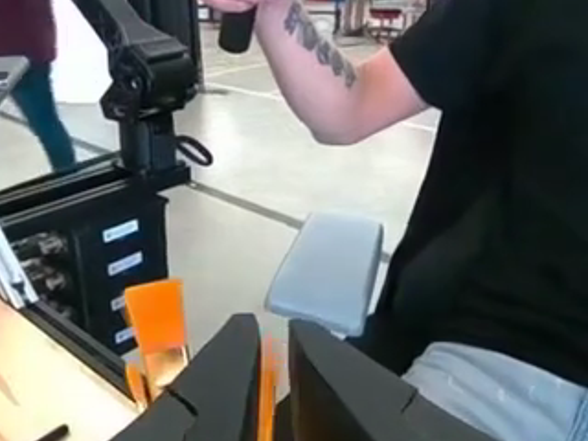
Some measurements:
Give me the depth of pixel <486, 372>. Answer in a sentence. It's roughly 21.3 inches from the lens.
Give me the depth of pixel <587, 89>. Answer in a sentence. It's roughly 21.4 inches from the lens.
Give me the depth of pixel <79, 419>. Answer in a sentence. It's roughly 13.2 inches from the lens.
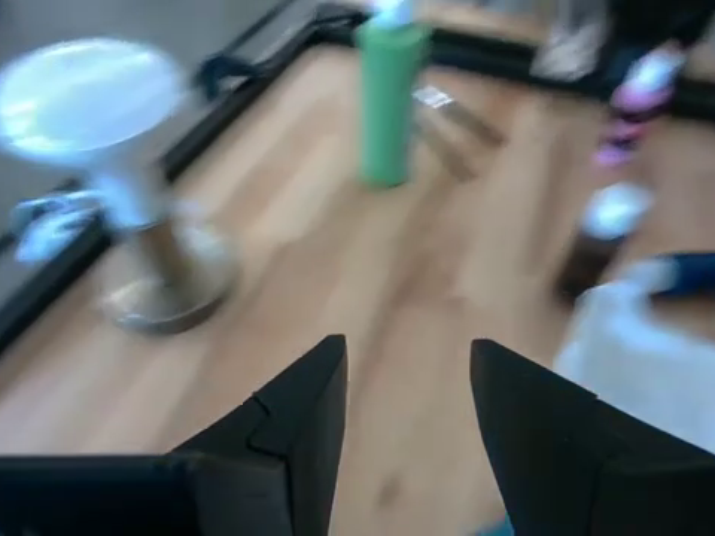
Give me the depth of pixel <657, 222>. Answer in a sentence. It's roughly 16.4 inches from the lens.
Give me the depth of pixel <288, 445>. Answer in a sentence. It's roughly 2.4 inches from the lens.
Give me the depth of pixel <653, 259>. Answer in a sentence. It's roughly 14.0 inches from the lens.
